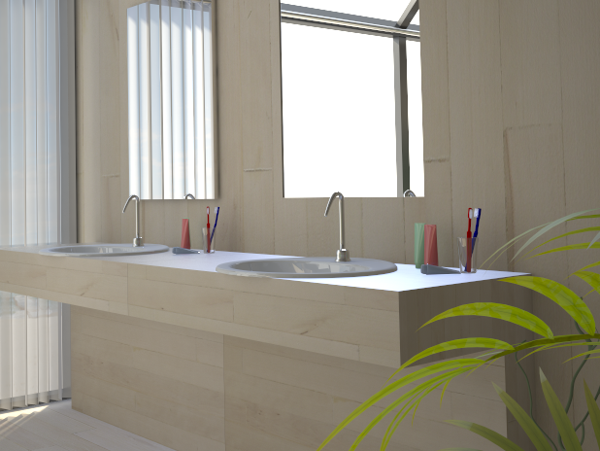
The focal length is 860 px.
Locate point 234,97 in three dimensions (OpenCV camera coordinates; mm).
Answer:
(-253, -493, 3286)

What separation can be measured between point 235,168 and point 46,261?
2.74 feet

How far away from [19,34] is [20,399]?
5.57ft

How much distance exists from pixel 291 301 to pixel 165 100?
161 cm

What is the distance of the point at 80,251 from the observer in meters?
3.65

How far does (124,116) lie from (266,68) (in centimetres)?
103

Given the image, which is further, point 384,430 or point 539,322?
point 384,430

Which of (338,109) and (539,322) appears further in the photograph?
(338,109)

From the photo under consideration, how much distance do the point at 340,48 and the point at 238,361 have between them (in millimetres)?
1161

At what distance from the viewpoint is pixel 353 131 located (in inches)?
111

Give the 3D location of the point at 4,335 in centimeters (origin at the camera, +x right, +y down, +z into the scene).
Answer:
(-136, 51, 396)

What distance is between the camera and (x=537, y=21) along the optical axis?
2293mm

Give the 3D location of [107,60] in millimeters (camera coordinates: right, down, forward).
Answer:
(-918, -782, 4011)

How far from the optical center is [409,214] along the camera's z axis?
8.74 feet

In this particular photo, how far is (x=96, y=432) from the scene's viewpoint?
3.70 m

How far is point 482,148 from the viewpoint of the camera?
2449 mm

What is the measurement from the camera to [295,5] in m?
3.01

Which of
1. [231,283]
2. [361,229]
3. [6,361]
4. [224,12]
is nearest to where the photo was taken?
[231,283]

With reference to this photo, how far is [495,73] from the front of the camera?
240 centimetres

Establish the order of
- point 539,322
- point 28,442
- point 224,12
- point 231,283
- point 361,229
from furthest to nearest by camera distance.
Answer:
point 28,442, point 224,12, point 361,229, point 231,283, point 539,322

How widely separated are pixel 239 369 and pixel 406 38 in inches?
51.4

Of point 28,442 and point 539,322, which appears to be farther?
point 28,442

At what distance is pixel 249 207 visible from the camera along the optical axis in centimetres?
325
